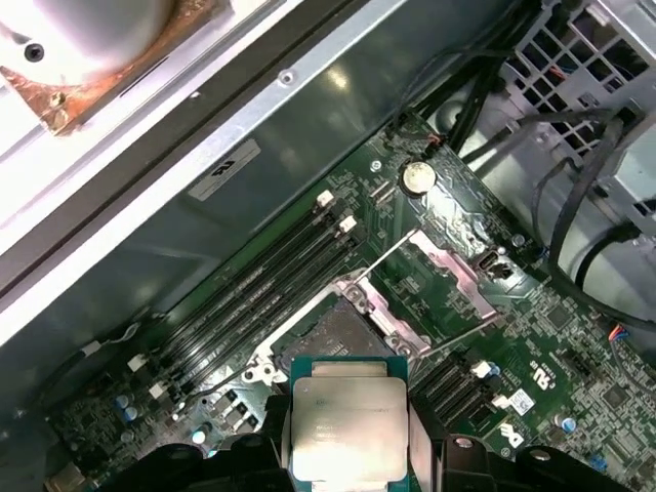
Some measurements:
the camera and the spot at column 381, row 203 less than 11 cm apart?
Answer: nope
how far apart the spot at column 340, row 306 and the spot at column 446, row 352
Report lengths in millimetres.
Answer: about 71 mm
